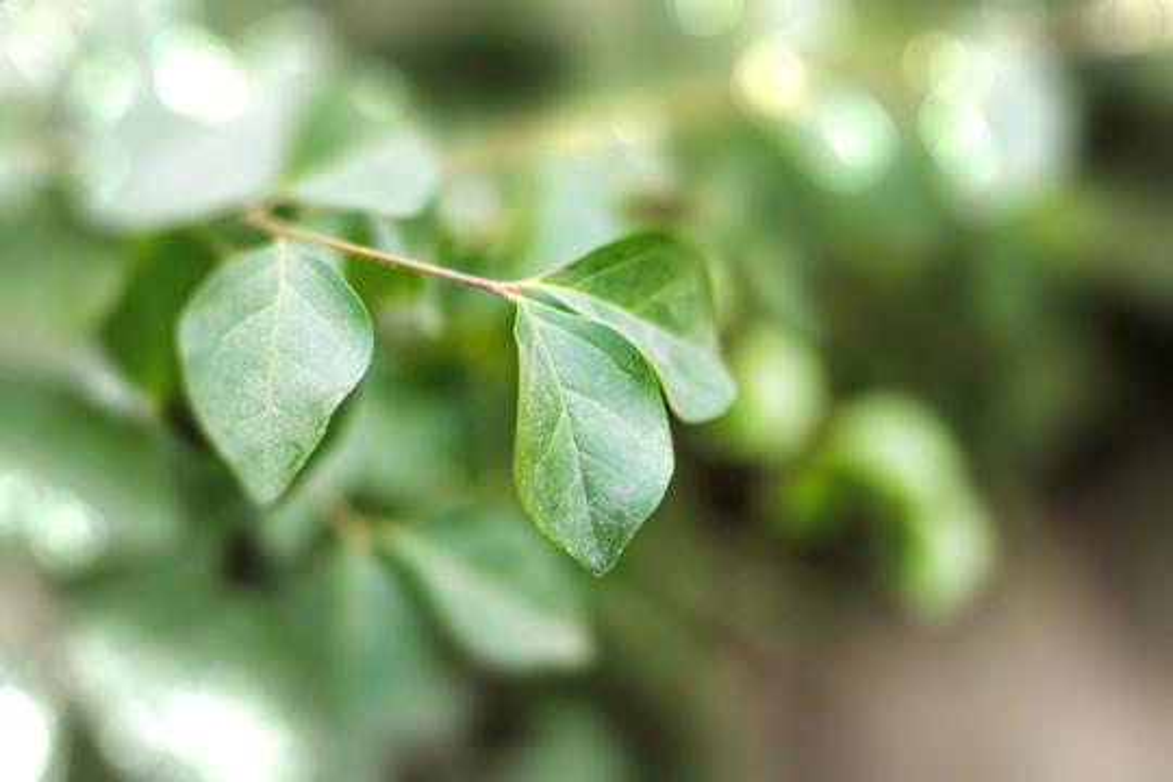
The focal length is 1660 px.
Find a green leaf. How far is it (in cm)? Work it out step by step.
Pixel: (587, 435)
Edges: (565, 313), (609, 570)
Apparent span = sqrt((609 - 565)**2 + (570 - 313)**2) = 261 px
True span ~ 3.8 cm
Depth = focal length * true span / apparent span = 1660 * 3.8 / 261 = 24.2 cm
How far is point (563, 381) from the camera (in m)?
0.24
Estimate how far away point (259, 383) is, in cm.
24.3
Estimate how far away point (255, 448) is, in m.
0.24
